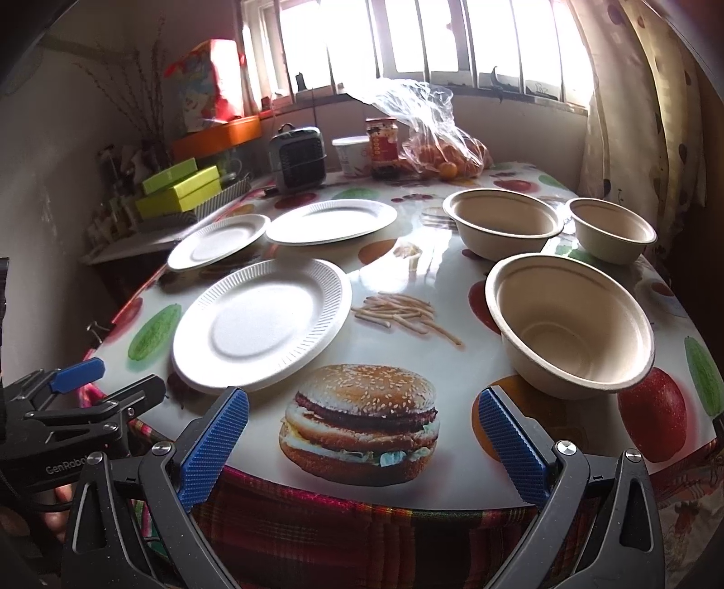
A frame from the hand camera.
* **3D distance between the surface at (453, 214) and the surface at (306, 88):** 786mm
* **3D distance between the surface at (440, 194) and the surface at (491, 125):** 418mm
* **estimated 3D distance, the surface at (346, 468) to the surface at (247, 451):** 64mm
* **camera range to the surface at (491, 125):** 598mm
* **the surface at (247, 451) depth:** 147mm
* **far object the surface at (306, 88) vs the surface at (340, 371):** the surface at (306, 88)
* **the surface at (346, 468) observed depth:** 135mm
